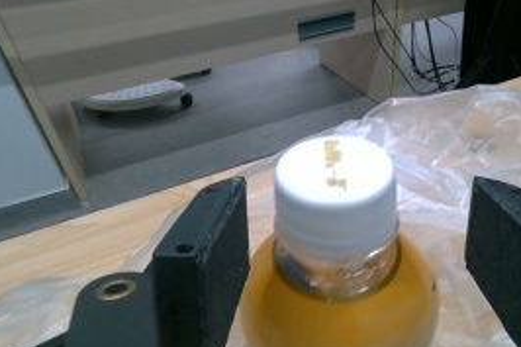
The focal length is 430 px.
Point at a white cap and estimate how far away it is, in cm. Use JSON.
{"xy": [335, 169], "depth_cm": 10.1}
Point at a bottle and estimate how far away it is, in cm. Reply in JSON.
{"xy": [339, 289], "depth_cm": 10.6}
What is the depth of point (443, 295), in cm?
17.4
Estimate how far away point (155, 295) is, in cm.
7.1
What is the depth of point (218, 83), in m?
2.006
